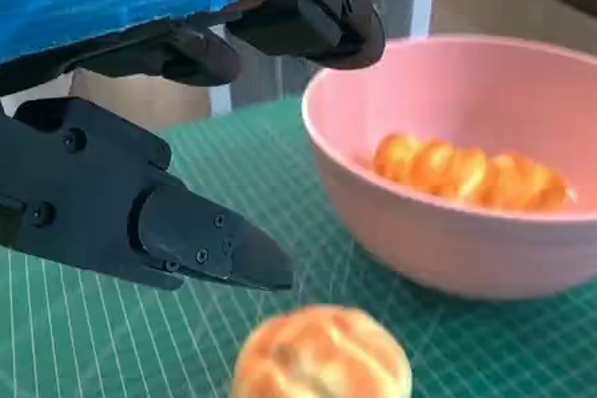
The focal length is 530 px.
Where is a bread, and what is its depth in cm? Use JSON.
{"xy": [322, 383], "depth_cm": 20.2}
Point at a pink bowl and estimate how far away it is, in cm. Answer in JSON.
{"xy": [565, 108], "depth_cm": 32.3}
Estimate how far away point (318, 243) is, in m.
0.337
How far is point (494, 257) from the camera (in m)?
0.218
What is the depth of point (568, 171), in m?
0.317
